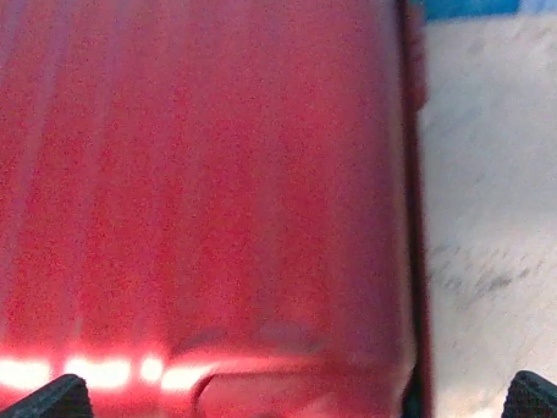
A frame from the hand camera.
The spot at pixel 156,392 closer than 0.07 m to the lens?
A) Yes B) No
B)

How far off is the spot at pixel 338,274 from whoever took this picture?
A) 0.17 m B) 0.10 m C) 0.06 m
A)

Do you think the spot at pixel 7,161 or the spot at pixel 203,269 is closer to the camera?
A) the spot at pixel 7,161 B) the spot at pixel 203,269
B)

Find the depth of the spot at pixel 334,377.
A) 0.11 m B) 0.16 m C) 0.24 m D) 0.07 m
B)

What's the straight distance from the spot at pixel 338,274 over to the spot at pixel 203,269?
A) 0.36 m B) 0.10 m C) 0.05 m D) 0.19 m
C)

Could you tell me how far apart the spot at pixel 334,377 and the spot at pixel 156,392 really are?
A) 0.12 m B) 0.06 m
B)

Along the viewing direction, how far away is the spot at pixel 122,317?
A) 0.17 m B) 0.10 m C) 0.06 m
A)

Say the depth of the spot at pixel 188,355.
A) 0.10 m B) 0.28 m C) 0.06 m D) 0.17 m
D)

